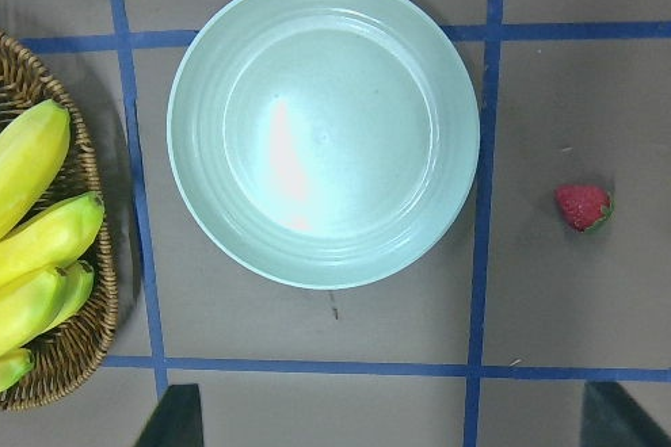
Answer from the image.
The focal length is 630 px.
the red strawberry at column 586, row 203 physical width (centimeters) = 3.2
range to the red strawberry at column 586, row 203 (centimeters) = 39.6
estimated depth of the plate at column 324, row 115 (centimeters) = 41.4
